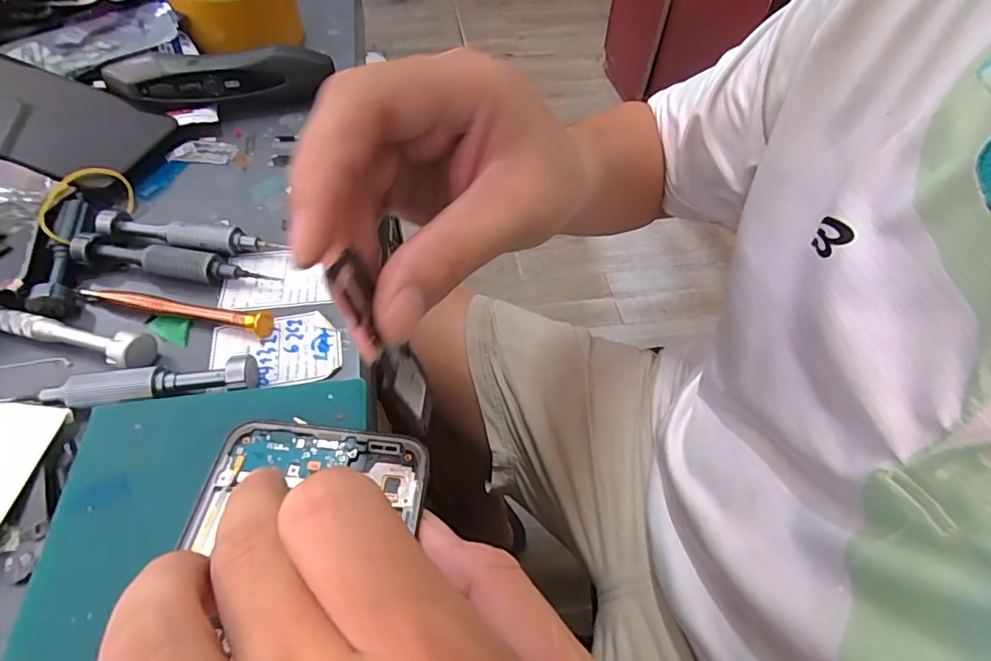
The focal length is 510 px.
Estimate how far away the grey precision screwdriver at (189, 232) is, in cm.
27.5
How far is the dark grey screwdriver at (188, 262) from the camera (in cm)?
26.1
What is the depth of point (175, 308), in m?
0.24
